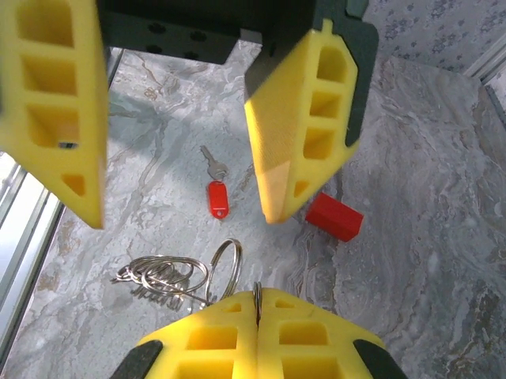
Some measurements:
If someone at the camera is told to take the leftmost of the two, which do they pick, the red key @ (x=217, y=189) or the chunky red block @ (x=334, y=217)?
the red key
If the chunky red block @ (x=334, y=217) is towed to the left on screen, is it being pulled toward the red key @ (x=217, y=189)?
yes
